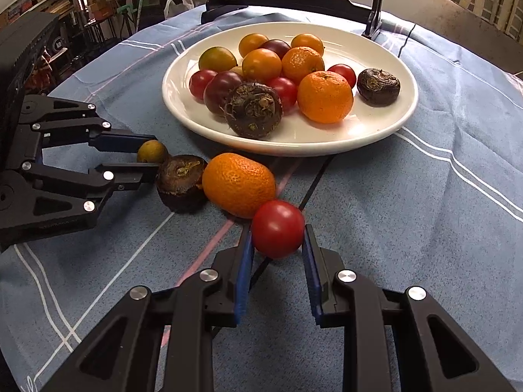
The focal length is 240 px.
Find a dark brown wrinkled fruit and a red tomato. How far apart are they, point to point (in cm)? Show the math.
Dark brown wrinkled fruit: pixel (252, 109), depth ~ 15.8 cm
Red tomato: pixel (277, 225), depth ~ 11.0 cm
Difference in the image plane ~ 7.1 cm
Depth difference = 15.8 - 11.0 = 4.8 cm
Straight-line distance = sqrt(difference in the image plane**2 + depth difference**2) = sqrt(7.1**2 + 4.8**2) = 8.6 cm
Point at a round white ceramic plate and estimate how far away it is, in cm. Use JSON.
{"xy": [345, 42], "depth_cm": 26.8}
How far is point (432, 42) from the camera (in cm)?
37.2
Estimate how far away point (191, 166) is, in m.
0.149
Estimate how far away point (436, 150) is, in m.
0.182
